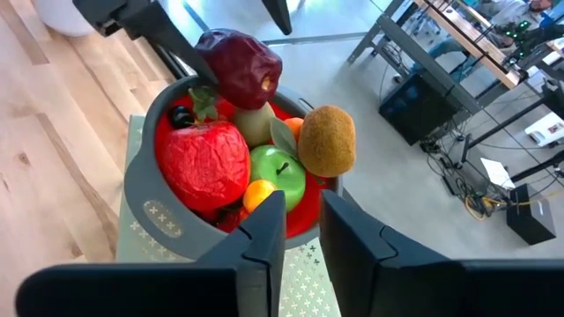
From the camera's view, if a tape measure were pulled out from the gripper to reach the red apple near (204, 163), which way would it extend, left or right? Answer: Left
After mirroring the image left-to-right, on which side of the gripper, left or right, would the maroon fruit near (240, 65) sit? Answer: Right
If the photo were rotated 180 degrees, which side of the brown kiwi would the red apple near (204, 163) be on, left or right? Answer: Right
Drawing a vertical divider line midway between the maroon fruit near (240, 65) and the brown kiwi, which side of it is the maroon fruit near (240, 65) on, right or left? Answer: Left
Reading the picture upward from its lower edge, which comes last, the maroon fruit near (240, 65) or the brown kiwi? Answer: The maroon fruit
